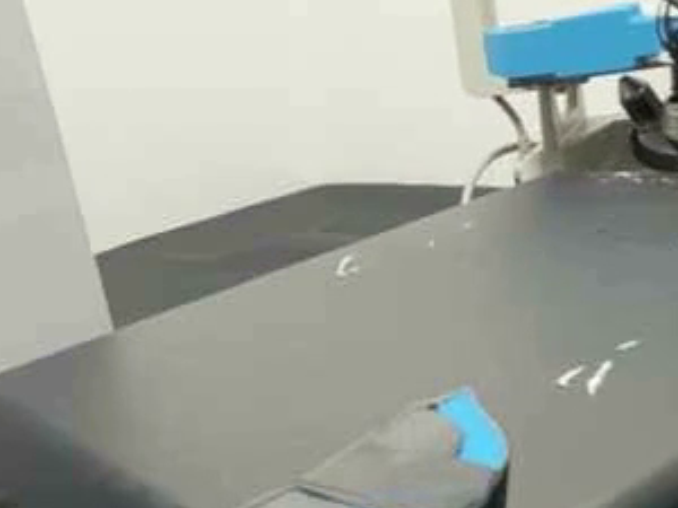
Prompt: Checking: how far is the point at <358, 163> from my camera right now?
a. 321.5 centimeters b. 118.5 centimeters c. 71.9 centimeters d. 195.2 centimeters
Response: b

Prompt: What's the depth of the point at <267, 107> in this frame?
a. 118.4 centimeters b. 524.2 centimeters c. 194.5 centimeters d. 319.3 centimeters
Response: a

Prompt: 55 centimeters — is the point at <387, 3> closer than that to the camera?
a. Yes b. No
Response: b

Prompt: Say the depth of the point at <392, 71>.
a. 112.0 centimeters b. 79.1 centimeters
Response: a

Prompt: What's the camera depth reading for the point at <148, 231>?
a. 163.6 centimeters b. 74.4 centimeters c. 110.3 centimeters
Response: c

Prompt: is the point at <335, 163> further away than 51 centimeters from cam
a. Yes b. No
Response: a

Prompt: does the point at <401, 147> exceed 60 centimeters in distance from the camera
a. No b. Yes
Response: b

